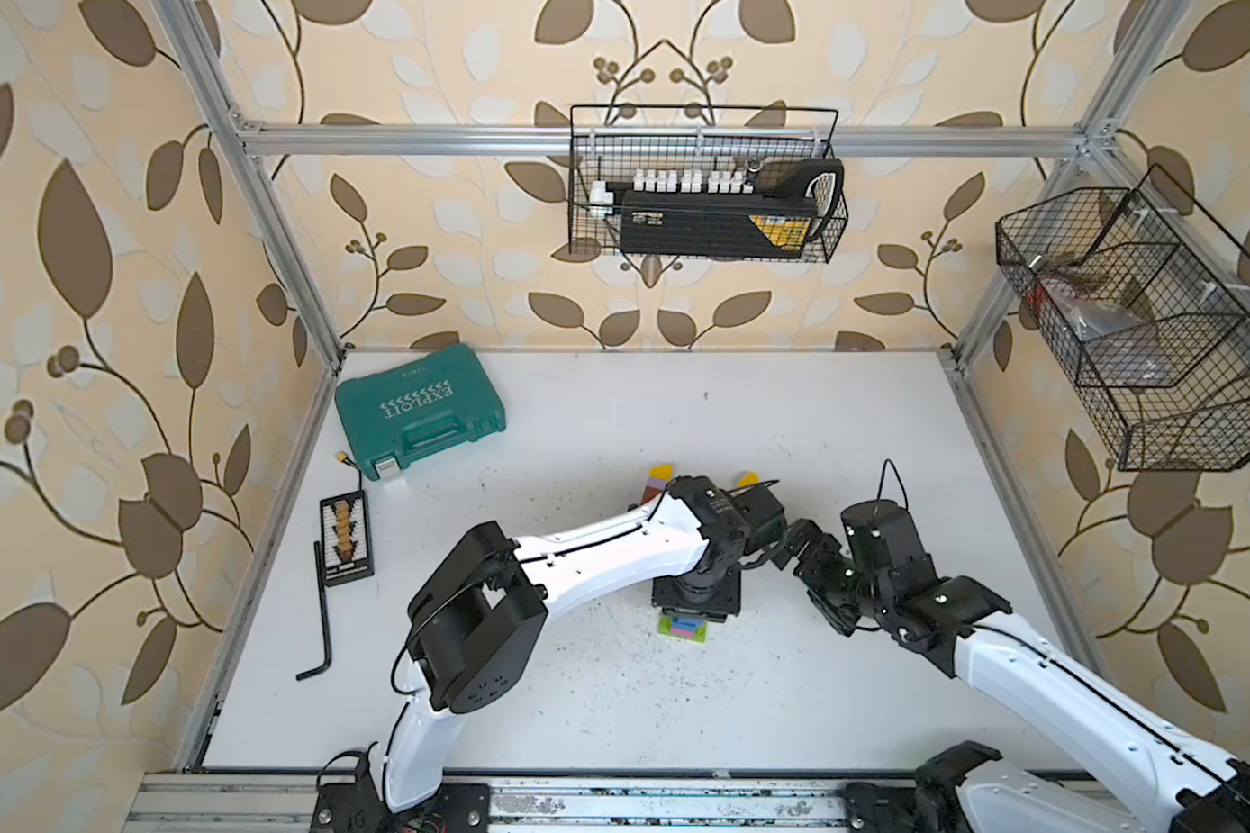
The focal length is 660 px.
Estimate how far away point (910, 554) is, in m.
0.644
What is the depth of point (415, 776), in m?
0.614
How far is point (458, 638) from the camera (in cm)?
51.2
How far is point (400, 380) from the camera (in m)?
1.123
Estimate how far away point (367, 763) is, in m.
0.648
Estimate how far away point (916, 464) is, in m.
1.070
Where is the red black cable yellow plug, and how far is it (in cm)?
(360, 487), 103.4 cm
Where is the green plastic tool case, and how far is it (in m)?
(401, 418), 1.073 m
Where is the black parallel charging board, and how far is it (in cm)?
(350, 538), 97.1 cm
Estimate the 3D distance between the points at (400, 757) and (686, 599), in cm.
32.8
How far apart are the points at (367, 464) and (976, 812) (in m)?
0.873
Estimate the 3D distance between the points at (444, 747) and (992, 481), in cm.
90.9
